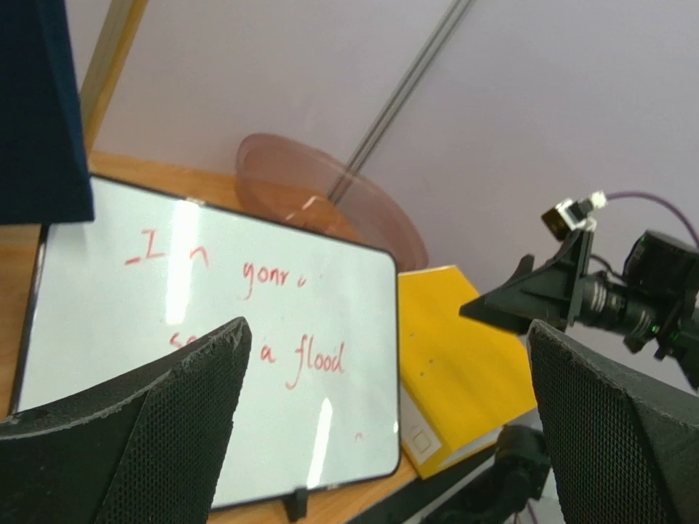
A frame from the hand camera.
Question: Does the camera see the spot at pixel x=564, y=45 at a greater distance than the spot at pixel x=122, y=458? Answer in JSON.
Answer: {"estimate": true}

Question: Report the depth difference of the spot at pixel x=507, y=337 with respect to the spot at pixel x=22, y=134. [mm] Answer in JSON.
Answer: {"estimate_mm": 481}

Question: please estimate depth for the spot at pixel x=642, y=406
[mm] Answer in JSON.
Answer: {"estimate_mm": 77}

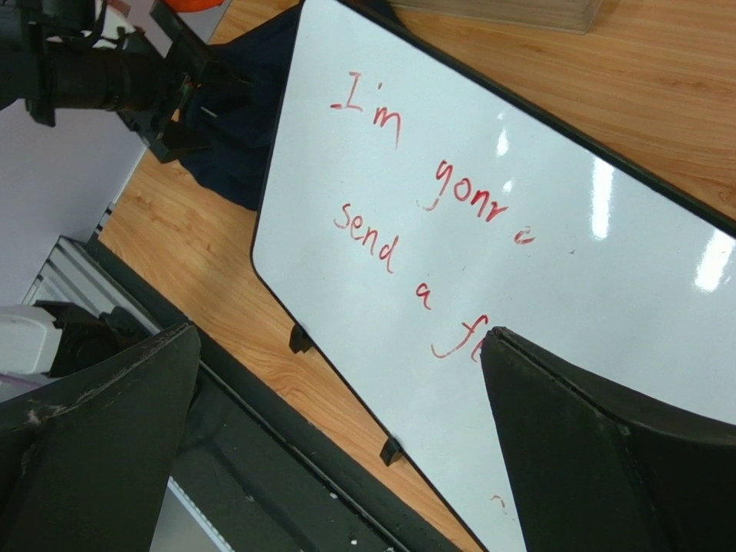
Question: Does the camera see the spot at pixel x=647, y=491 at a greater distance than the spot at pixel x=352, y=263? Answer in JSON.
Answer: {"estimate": false}

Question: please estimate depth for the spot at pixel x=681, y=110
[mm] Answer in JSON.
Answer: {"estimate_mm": 435}

